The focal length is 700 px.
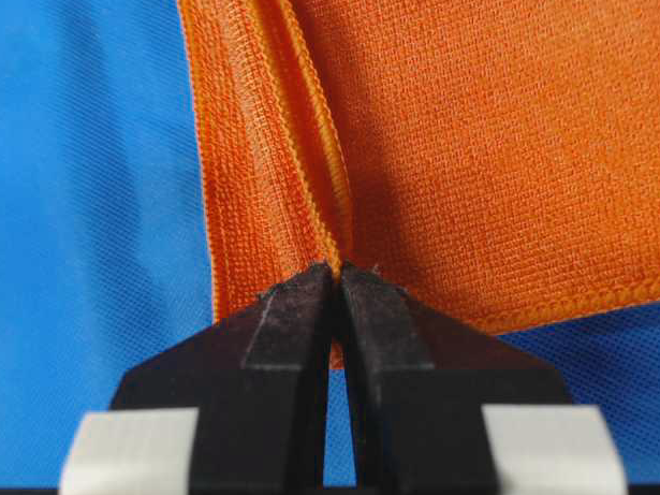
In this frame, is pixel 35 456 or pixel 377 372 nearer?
pixel 377 372

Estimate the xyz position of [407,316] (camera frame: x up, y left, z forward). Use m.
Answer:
(-0.011, -0.013, 0.117)

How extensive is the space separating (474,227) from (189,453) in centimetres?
11.2

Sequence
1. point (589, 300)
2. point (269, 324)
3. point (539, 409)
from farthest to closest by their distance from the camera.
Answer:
1. point (589, 300)
2. point (269, 324)
3. point (539, 409)

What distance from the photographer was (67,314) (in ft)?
0.674

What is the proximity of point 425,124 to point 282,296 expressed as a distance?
7.3 cm

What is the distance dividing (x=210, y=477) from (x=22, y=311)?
0.155 meters

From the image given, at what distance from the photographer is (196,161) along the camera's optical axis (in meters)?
0.204

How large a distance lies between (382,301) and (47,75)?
0.151m

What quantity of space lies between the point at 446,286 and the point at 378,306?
52 millimetres

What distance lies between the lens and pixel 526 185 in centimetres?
17.2

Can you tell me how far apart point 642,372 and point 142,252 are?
0.137 metres

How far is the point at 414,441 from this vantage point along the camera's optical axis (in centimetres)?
8.2

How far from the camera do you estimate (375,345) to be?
10.4 centimetres

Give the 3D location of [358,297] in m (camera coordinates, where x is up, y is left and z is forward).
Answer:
(-0.010, -0.005, 0.131)

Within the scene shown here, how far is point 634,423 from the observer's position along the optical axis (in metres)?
0.163

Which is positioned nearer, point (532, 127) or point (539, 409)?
point (539, 409)

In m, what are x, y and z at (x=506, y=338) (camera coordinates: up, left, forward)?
(-0.023, -0.044, 0.173)

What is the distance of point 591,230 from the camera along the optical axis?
0.544 ft

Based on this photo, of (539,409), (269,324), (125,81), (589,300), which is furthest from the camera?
(125,81)

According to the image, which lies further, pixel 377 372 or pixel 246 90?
pixel 246 90

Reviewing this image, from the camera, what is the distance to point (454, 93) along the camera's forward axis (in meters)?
0.180

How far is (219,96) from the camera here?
0.194 metres
